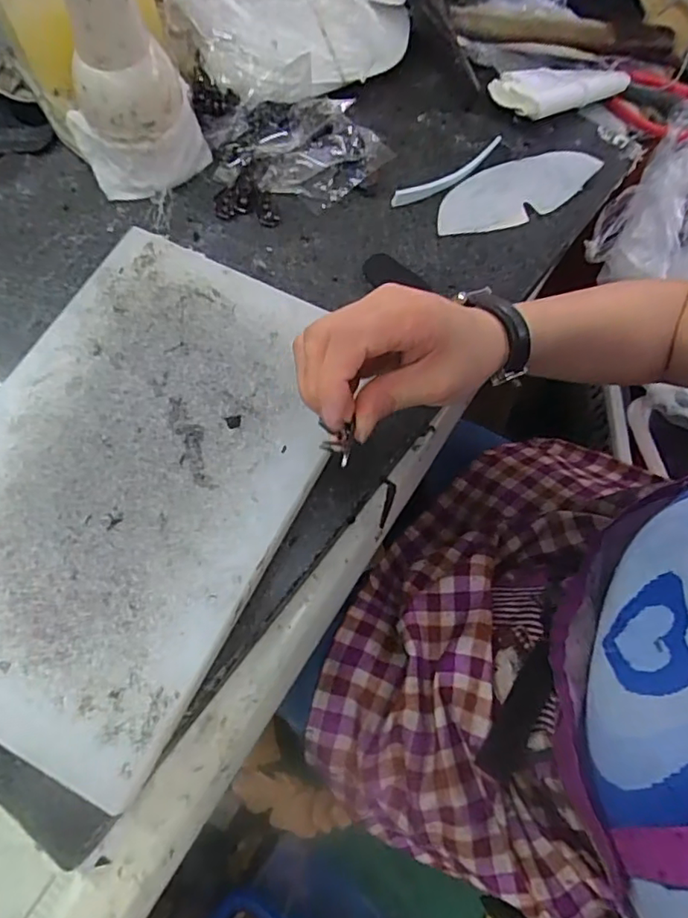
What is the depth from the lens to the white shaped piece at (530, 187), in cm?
44.2
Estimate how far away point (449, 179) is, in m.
0.434
